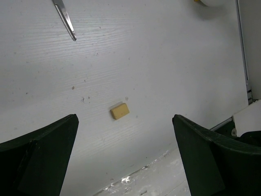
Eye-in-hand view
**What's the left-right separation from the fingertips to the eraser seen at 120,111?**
Roughly 1.6 cm left.

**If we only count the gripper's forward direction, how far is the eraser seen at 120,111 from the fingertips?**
Roughly 10.0 cm ahead of the tips.

